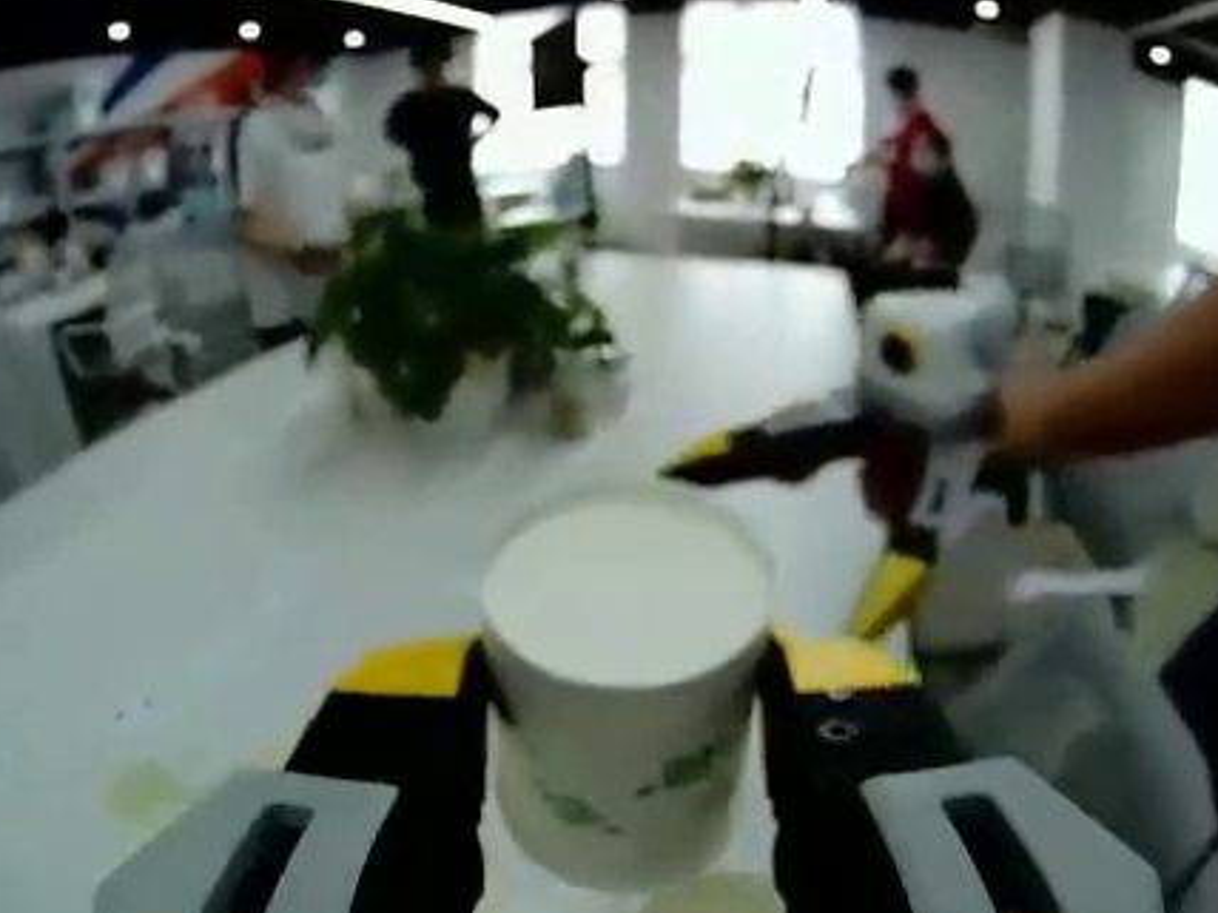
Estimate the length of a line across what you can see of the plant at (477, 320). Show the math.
Physical size: about 39.3 cm
Endpoints: (320, 306), (609, 333)
Size in pixels = sqrt((609 - 320)^2 + (333 - 306)^2) = 290 px
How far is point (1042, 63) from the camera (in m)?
3.416
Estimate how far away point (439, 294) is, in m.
0.683
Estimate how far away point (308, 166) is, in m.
1.269
